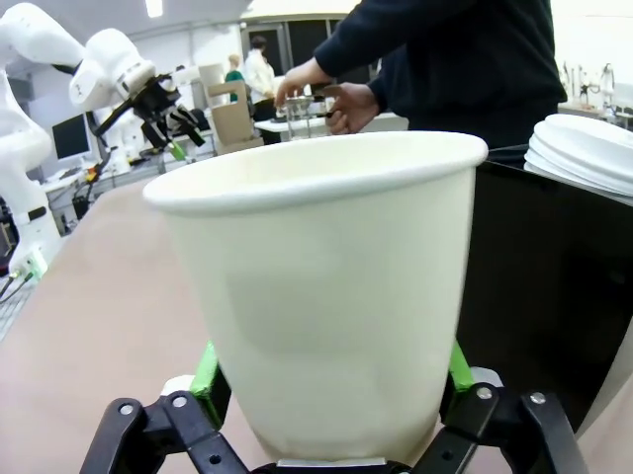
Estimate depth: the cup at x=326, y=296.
7 cm
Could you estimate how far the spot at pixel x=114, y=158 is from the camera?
202 cm
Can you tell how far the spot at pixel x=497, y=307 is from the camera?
18 cm
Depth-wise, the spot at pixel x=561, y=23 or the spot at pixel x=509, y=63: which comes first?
The spot at pixel x=509, y=63
